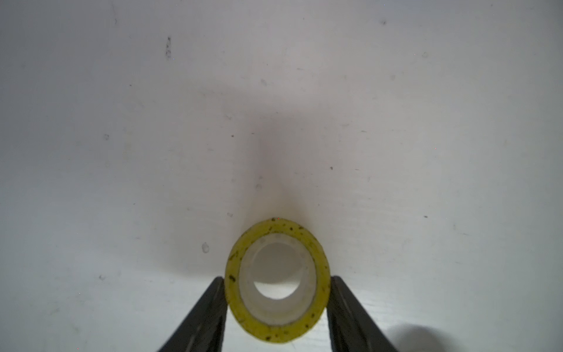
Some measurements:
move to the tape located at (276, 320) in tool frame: Left by 0.0 inches, then down by 0.3 inches, then back by 0.4 inches.
